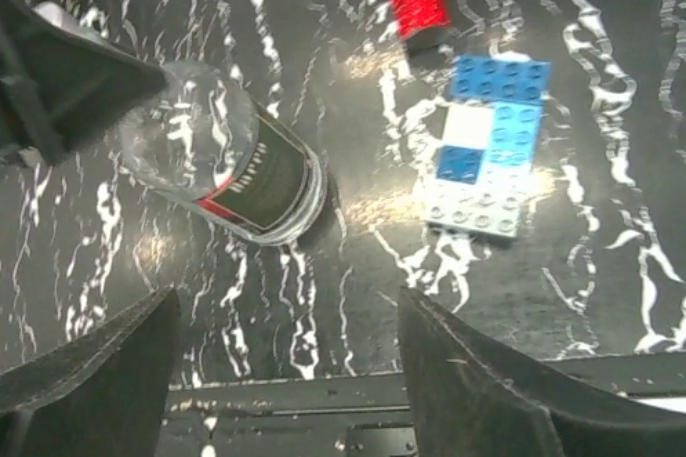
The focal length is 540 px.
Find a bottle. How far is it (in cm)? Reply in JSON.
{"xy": [200, 144], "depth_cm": 31.1}
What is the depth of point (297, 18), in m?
0.492
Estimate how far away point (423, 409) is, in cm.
12.1
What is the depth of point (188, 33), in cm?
52.8
